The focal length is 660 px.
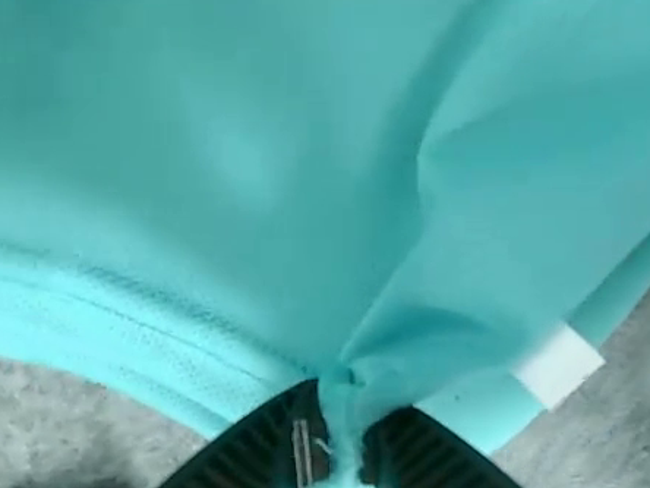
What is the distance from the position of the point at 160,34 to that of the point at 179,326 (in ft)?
0.184

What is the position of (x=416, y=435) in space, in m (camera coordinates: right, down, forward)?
(0.016, 0.033, 0.111)

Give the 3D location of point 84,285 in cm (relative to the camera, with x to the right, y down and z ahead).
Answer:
(-4.6, 0.8, 13.2)

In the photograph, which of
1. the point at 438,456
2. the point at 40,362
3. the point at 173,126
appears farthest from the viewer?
the point at 40,362

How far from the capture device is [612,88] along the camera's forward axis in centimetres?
12.7

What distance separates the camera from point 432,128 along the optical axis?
0.129 meters

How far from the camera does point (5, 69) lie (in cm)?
11.7

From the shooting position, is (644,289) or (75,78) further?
(644,289)

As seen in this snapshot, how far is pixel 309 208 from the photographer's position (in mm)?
134

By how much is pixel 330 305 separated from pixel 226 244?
0.026m

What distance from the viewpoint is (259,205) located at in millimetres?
132

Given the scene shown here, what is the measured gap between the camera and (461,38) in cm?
12.3

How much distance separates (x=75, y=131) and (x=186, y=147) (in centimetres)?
1.9

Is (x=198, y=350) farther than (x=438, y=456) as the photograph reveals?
Yes

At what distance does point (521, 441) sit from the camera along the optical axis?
0.590ft

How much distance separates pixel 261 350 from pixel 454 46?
73 mm

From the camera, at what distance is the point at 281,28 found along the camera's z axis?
0.122 meters

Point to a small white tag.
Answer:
[557, 362]
